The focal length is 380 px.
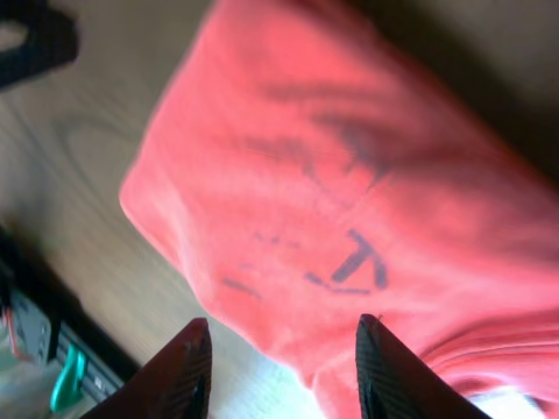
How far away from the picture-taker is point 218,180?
174 mm

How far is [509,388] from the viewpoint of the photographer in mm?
129

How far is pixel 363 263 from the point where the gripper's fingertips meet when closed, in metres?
0.063

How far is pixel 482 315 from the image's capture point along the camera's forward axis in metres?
0.129

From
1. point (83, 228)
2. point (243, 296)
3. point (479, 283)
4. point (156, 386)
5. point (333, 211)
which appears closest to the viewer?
point (156, 386)

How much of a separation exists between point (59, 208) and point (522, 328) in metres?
0.379

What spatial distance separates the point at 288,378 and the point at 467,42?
22.7 cm

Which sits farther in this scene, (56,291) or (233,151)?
(56,291)

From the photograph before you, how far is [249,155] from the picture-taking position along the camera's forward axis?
0.532ft

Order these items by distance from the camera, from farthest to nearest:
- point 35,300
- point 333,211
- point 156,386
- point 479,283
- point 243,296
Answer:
point 35,300 → point 243,296 → point 333,211 → point 479,283 → point 156,386

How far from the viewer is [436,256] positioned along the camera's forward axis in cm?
12.9

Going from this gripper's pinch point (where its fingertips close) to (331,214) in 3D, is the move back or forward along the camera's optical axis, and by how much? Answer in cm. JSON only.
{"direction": "forward", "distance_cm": 5.4}

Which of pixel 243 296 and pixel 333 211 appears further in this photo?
pixel 243 296

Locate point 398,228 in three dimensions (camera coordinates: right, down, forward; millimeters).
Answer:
(43, 7, 135)

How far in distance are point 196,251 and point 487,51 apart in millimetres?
165

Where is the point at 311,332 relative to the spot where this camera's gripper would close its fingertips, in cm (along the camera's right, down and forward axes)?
(1.4, 2.1, 7.5)

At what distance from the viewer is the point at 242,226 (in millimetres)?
173

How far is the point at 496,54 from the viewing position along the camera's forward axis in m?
0.163

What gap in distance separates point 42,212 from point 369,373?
397 millimetres

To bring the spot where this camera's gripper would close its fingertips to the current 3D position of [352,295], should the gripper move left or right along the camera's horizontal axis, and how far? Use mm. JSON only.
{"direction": "right", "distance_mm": 30}

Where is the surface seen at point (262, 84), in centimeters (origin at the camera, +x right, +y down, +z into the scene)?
(-0.7, -5.0, 15.1)

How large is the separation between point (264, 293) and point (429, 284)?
0.075 metres

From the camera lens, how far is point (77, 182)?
33.9 cm

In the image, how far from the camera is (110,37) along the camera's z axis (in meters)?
0.279

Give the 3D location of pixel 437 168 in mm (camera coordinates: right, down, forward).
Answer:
(55, -14, 130)

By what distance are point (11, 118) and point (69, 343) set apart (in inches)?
9.07
